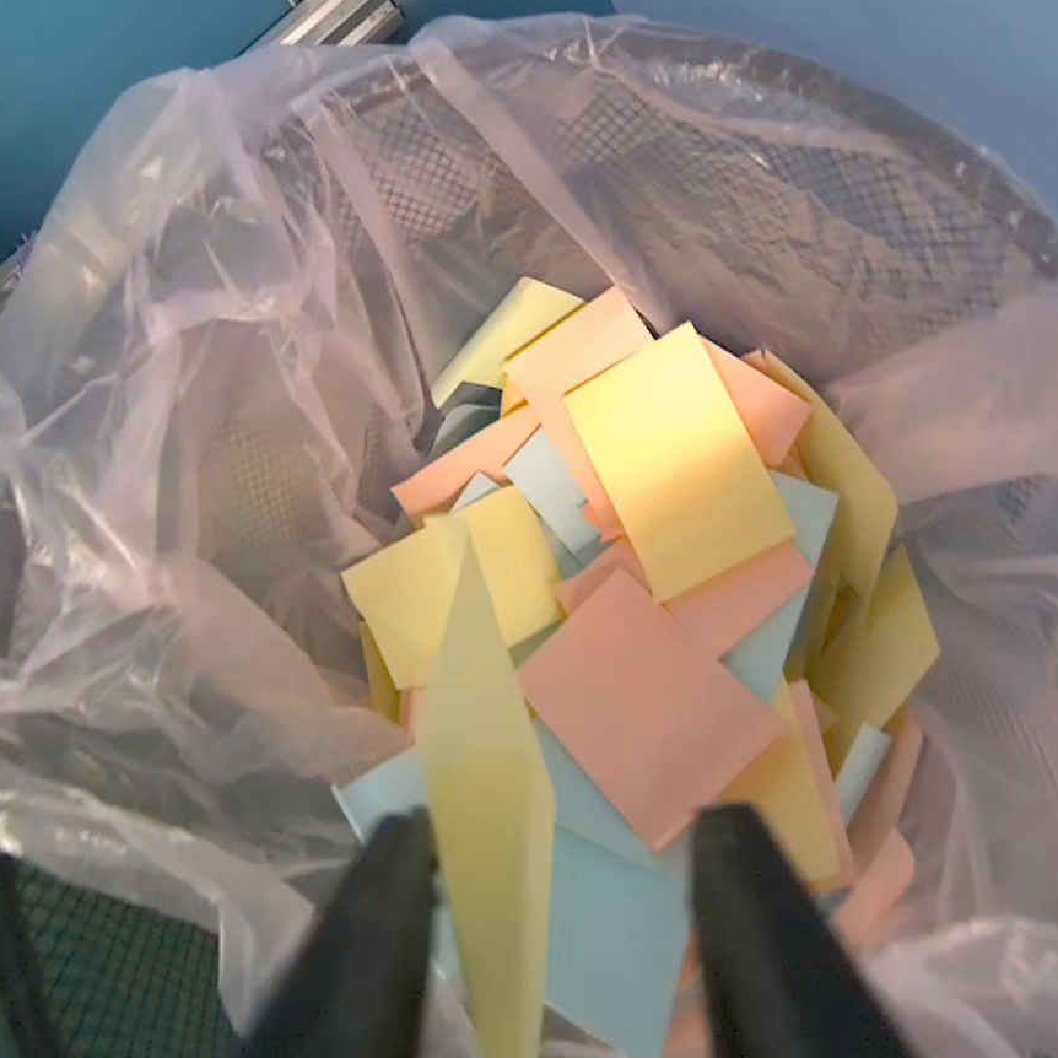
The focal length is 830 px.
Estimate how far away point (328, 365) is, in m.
0.231
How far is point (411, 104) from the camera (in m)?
0.200
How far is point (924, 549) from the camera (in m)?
0.218
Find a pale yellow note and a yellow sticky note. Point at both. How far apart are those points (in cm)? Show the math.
Pale yellow note: at (884, 651), depth ~ 23.2 cm
Yellow sticky note: at (663, 436), depth ~ 24.8 cm
Difference across the image ~ 8.2 cm
Depth difference = 24.8 - 23.2 = 1.6 cm
Straight-line distance = sqrt(difference across the image**2 + depth difference**2) = sqrt(8.2**2 + 1.6**2) = 8.4 cm
